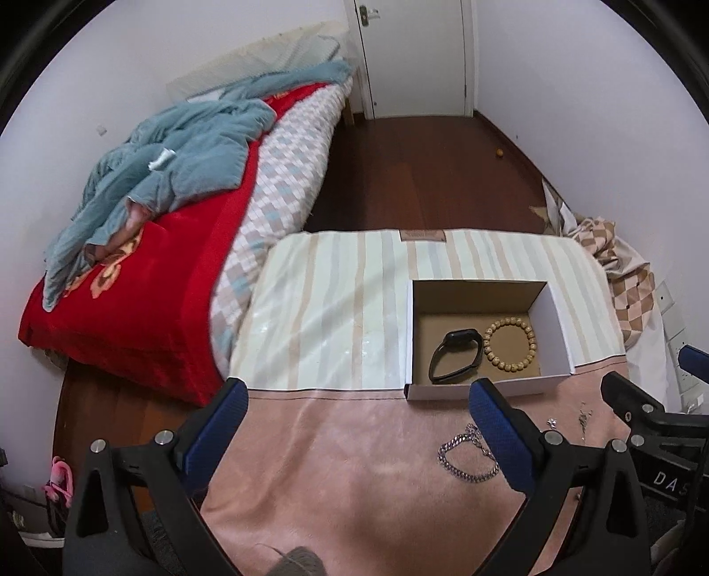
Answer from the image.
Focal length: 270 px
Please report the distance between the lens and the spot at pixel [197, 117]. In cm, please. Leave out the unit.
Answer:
68.0
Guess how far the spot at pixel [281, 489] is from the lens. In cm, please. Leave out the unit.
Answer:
24.3
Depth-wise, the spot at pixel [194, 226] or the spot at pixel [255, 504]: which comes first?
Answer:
spot at pixel [255, 504]
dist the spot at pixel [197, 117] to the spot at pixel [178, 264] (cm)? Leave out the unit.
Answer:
70.6
